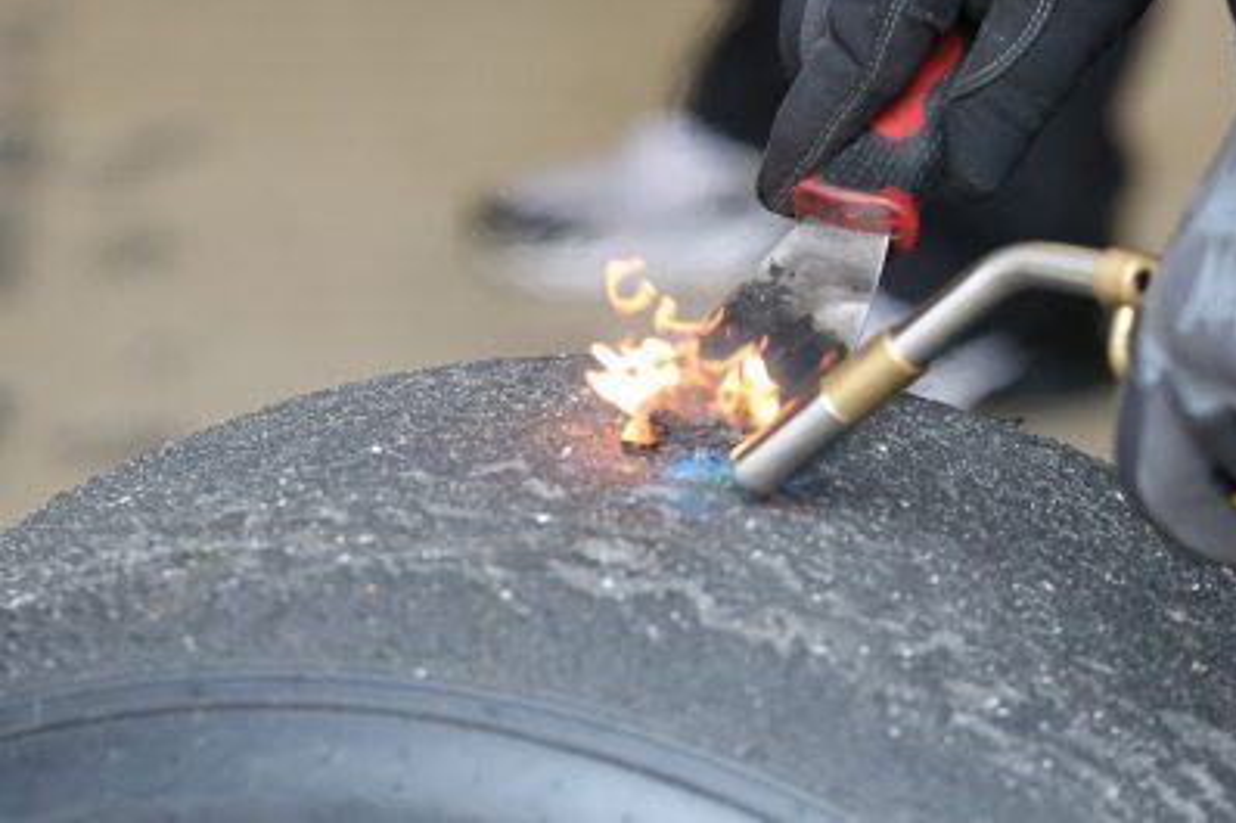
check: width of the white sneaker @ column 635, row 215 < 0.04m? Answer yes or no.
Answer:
No.
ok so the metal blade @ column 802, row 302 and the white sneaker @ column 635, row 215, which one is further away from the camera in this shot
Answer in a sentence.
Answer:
In this photo, of the metal blade @ column 802, row 302 and the white sneaker @ column 635, row 215, the more distant one is the white sneaker.
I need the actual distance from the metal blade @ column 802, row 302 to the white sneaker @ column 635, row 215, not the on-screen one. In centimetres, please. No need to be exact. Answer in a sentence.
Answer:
The direct distance between the metal blade @ column 802, row 302 and the white sneaker @ column 635, row 215 works out to 123cm.
